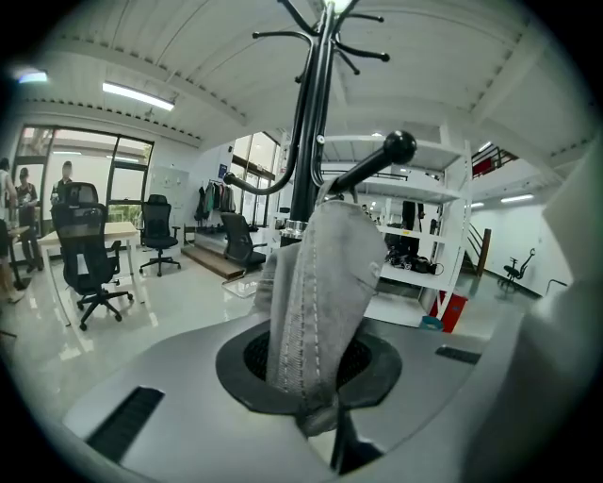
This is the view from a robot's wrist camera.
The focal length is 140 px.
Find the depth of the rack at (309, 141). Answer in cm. 16.2 centimetres
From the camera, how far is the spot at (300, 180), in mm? 172 millimetres
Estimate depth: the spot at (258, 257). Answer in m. 1.678 metres
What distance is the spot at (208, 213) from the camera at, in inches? 137.3 inches
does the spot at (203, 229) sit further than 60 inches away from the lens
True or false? true
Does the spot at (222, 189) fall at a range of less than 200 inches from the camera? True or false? true
